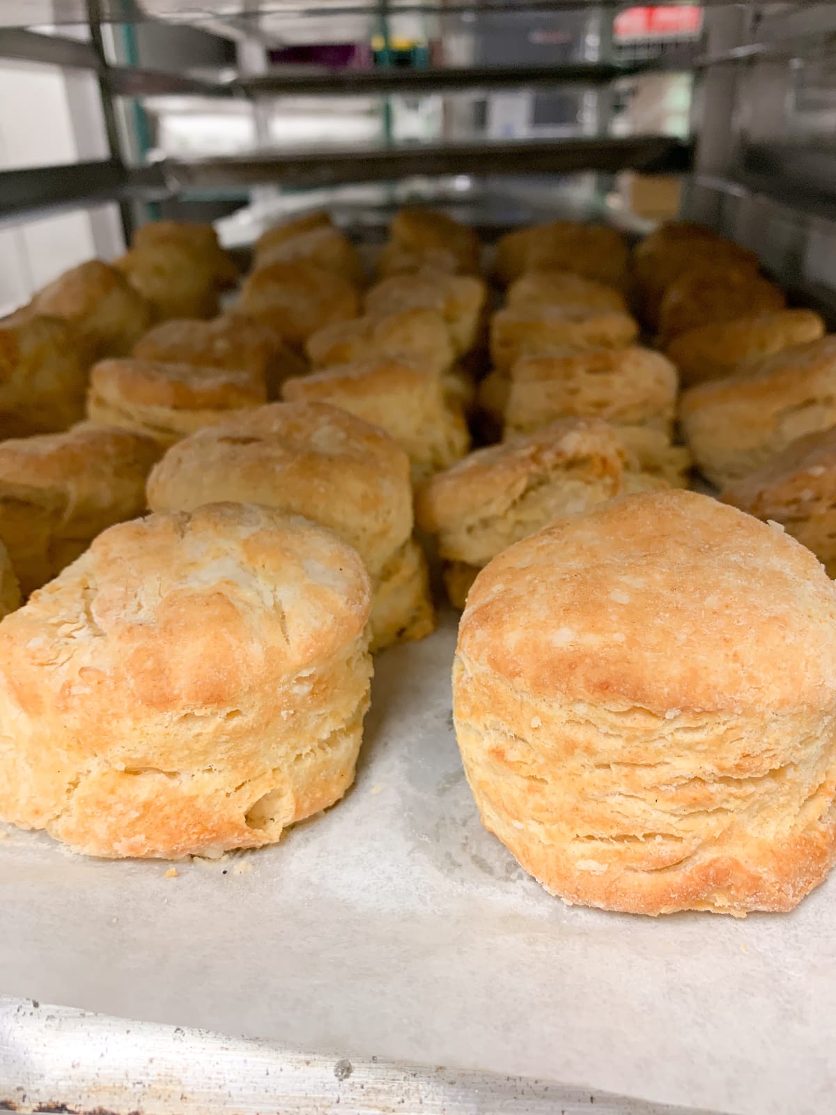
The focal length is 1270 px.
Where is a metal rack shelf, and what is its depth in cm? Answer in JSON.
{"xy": [429, 163], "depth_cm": 104.9}
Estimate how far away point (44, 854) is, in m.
0.50
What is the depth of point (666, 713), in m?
0.46
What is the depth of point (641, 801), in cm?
47.4
